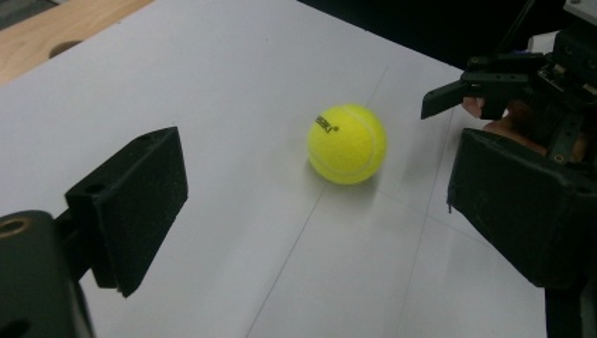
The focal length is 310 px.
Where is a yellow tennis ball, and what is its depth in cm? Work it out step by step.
Location: (347, 142)
Edges: (307, 144), (386, 144)
Apparent span = 386 − 307 = 79 px
Actual span ≈ 6.3 cm
Depth = focal length × actual span / apparent span = 310 × 6.3 / 79 = 24.7 cm
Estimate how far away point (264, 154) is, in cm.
28.3
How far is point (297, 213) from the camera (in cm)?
25.5
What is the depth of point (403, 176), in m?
0.297
